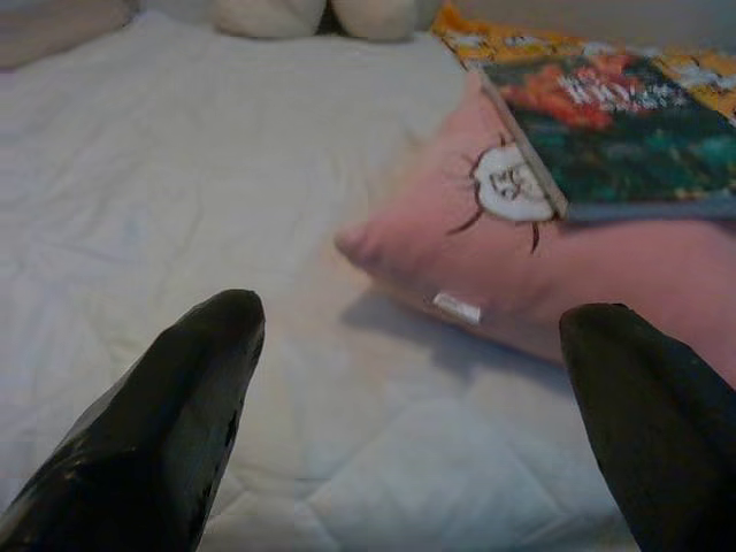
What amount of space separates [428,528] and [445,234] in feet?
0.560

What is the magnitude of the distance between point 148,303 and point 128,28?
3.311 feet

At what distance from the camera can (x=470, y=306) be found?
29.0cm

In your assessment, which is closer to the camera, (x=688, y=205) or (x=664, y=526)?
(x=664, y=526)

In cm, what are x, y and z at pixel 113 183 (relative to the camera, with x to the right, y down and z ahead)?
(-27.1, -9.8, 48.8)

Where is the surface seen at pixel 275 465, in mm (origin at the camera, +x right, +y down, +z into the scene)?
(-57, 110, 274)

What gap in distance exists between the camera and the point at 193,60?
2.879 feet

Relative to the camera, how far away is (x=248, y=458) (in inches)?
10.82

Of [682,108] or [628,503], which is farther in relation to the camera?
[682,108]

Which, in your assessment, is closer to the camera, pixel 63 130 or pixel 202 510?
pixel 202 510

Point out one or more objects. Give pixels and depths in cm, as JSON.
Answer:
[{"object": "pillow", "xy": [552, 265], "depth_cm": 27.2}]

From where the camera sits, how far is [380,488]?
0.270 metres

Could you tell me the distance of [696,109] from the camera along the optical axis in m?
0.335

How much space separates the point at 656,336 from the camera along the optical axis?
0.079 metres

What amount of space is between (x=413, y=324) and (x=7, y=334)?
0.276m

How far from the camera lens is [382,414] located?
0.293 metres

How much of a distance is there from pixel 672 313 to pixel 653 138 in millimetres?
126

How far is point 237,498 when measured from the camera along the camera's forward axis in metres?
0.267
